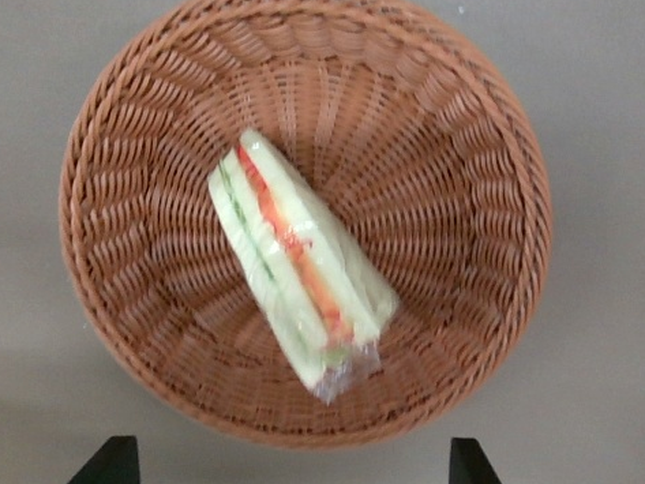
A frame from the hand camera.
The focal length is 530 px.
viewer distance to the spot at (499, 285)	329 mm
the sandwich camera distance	273 mm
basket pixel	(471, 119)
